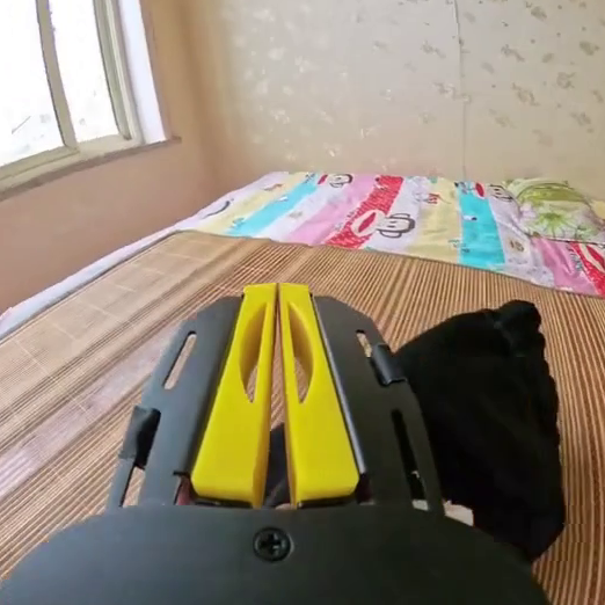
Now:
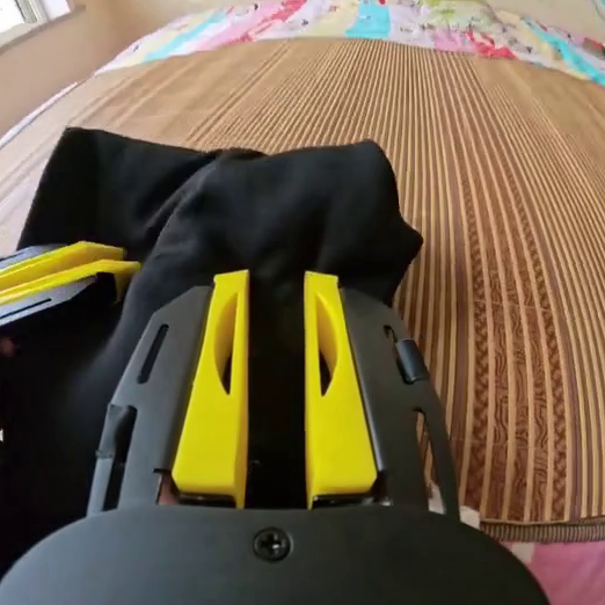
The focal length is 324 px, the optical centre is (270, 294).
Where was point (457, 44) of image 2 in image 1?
[570, 273]
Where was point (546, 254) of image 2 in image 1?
out of view
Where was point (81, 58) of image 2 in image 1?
[168, 193]
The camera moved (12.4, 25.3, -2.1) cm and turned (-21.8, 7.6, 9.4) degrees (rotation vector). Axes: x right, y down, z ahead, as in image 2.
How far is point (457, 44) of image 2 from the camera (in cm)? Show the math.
Match in image 1: (570, 273)
Lens distortion: too large to triangulate
Depth ≈ 57.2 cm
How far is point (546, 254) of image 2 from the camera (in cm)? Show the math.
Match in image 1: out of view, so can't triangulate
Depth ≈ 21.4 cm
